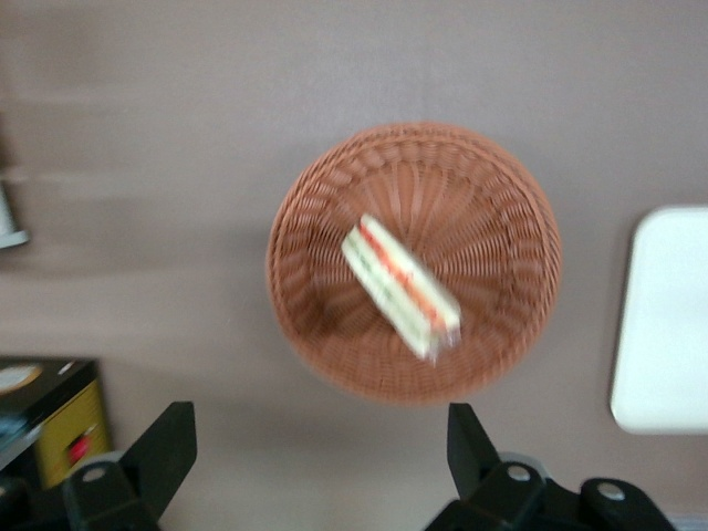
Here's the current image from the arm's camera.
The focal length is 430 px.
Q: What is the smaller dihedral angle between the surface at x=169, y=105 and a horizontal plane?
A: 0 deg
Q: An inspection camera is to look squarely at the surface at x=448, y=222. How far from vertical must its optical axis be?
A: 8 deg
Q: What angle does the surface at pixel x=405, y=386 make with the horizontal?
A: 52 deg
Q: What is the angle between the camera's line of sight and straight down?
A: 14 deg
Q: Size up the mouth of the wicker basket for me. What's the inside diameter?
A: 27.5 cm
